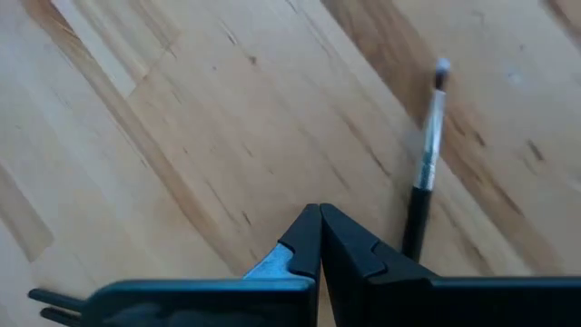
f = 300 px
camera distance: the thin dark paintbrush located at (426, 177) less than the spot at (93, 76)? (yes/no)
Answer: Yes.
